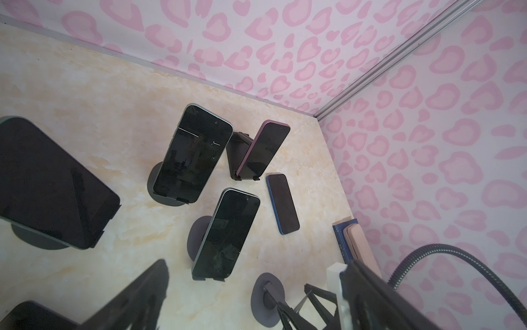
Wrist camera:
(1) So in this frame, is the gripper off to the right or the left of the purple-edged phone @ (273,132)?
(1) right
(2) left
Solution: 2
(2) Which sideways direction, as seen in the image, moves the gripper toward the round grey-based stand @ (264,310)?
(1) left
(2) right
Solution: 2
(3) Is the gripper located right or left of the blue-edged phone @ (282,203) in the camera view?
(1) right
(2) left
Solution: 2
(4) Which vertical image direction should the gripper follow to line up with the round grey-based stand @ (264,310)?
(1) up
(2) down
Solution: 2
